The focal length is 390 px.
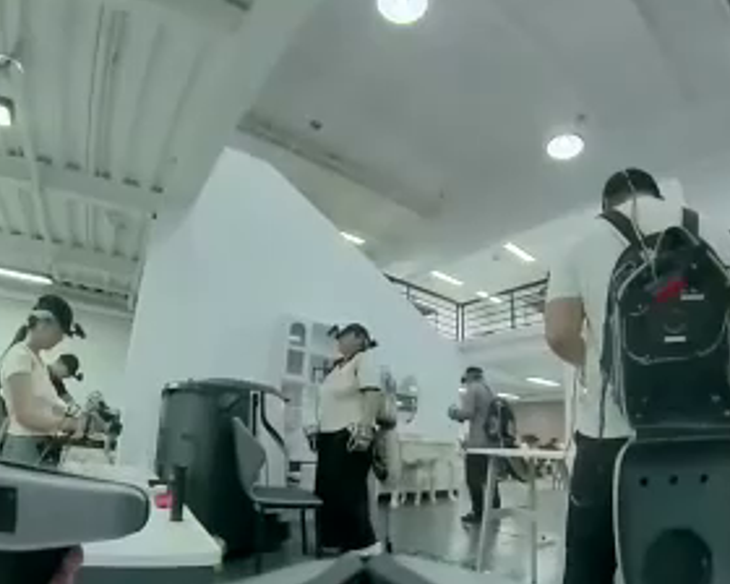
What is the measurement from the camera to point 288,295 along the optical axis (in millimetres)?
3728

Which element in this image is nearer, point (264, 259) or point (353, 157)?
point (264, 259)

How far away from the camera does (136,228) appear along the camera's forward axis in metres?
3.476

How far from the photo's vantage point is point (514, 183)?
6.725 m

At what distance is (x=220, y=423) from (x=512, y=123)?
5.604m

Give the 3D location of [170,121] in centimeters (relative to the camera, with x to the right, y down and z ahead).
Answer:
(-118.3, -107.6, 225.8)

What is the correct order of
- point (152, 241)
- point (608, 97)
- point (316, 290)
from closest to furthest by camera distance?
1. point (152, 241)
2. point (316, 290)
3. point (608, 97)

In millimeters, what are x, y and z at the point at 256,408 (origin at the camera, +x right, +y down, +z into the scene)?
(-647, 677, 2217)

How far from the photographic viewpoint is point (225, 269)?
3292 millimetres

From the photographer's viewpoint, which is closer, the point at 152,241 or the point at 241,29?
the point at 241,29

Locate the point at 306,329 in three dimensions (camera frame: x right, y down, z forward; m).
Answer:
(-0.561, 0.355, 3.715)

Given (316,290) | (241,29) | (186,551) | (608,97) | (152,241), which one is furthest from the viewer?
(608,97)

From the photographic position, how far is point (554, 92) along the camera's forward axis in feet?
16.038

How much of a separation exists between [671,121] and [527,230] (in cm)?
308.6

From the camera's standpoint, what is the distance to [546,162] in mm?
6126

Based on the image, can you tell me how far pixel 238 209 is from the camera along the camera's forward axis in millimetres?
3559

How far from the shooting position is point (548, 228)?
281.14 inches

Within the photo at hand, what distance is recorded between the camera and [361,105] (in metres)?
5.461

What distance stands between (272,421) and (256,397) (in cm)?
23.7

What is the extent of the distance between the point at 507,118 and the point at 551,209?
7.316 ft

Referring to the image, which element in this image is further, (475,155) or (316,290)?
(475,155)

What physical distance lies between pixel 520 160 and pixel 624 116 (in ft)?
5.749

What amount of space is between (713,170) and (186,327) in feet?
23.654
